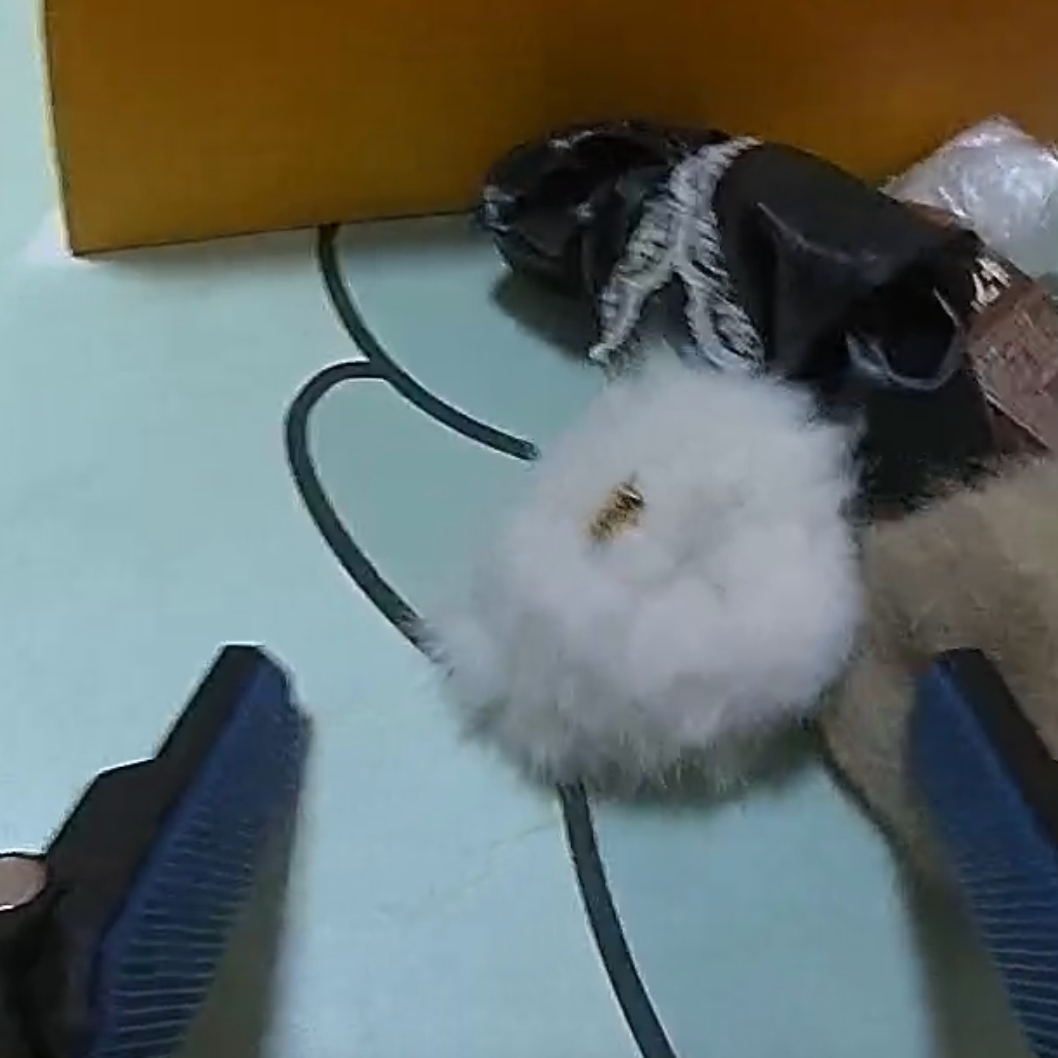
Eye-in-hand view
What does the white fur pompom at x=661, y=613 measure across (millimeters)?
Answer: Approximately 41 mm.
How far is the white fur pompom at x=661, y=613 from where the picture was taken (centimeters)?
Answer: The camera is 11.6 cm from the white fur pompom at x=661, y=613.
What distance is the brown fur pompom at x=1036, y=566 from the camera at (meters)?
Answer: I'd estimate 0.116 m.
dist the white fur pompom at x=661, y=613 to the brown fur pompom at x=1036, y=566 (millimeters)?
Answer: The distance is about 44 mm.
